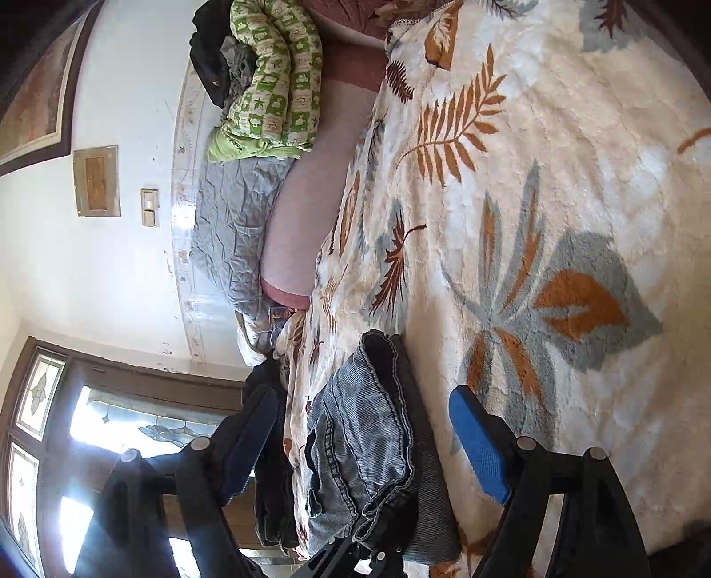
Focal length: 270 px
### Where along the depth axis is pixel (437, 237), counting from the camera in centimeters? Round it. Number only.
21

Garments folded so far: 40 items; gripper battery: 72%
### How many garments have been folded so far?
So far, 40 items have been folded.

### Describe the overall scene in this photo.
A gripper with two dark jaws reaches toward folded denim on a bed covered by a cream blanket with a leaf pattern. The view is turned sideways, with more cloth items piled beyond the bed. A white wall with a framed picture and a wooden door or window with glass panes are in the background.

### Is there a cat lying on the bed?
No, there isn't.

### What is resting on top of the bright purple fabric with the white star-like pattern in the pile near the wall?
The patterned fabric in the pile near the wall is green and pale yellow, not purple, and some dark cloth lies beside it.

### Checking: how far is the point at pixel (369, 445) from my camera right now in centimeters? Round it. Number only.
20

